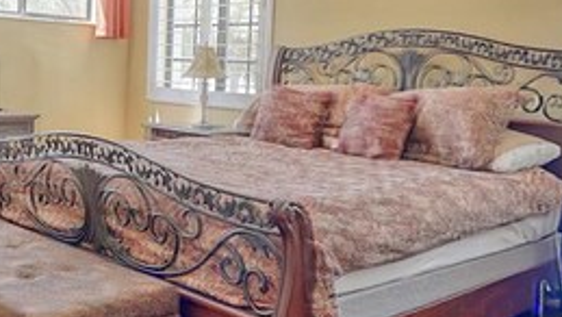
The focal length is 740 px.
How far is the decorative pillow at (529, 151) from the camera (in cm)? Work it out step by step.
Edge pixels: (494, 151), (561, 151)
Actual size ≈ 33.5 cm
Apparent size = 561 − 494 = 67 px
Distance = focal length × actual size ÷ apparent size = 740 × 33.5 ÷ 67 = 370.0 cm
